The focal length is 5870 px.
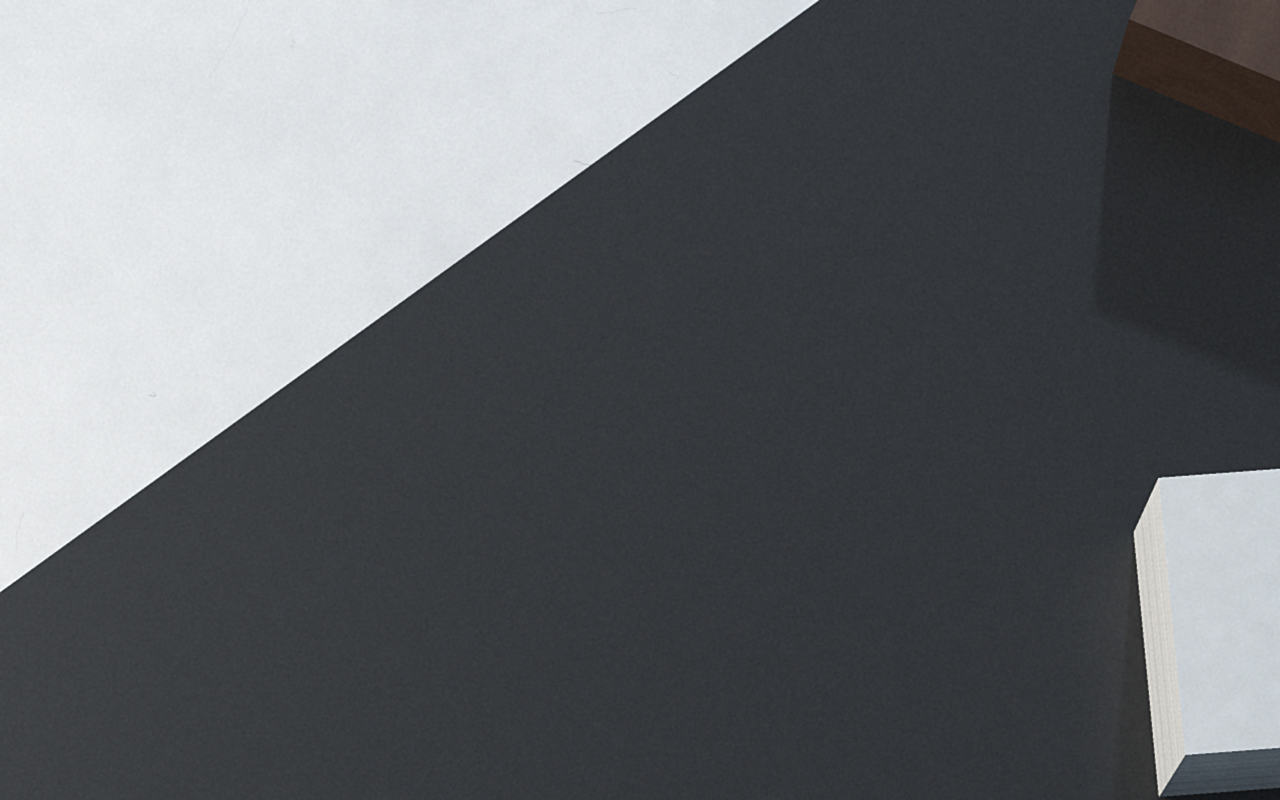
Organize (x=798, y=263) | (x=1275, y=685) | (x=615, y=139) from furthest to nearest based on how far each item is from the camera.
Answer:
(x=615, y=139), (x=798, y=263), (x=1275, y=685)

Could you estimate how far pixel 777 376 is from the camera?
1.078 meters

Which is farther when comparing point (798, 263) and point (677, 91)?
point (677, 91)

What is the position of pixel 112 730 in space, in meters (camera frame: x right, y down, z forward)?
(-0.096, 0.060, 1.064)

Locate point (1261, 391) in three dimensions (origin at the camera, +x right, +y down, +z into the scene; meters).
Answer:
(0.114, -0.002, 1.078)

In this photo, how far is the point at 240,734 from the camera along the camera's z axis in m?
1.064

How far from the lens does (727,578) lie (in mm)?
1070

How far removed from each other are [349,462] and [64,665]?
64 millimetres

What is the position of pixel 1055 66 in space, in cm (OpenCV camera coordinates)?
(7.7, -6.2, 109.1)

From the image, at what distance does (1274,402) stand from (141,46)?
388 mm

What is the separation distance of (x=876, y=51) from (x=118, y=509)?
0.164 m

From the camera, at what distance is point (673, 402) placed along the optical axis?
42.41 inches

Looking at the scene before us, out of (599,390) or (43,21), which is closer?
(599,390)

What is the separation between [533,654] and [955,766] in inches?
3.12

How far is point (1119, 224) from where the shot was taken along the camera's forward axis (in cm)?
108.4

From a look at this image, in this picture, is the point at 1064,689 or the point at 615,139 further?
the point at 615,139

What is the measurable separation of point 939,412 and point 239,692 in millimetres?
138

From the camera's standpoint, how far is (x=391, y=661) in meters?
1.067

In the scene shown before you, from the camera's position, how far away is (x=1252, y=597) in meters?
1.018

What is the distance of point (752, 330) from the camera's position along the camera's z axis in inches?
42.52

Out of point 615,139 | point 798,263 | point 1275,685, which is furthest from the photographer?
point 615,139

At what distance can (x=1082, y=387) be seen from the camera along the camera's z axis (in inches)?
42.44

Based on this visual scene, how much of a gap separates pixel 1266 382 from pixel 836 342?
79 millimetres
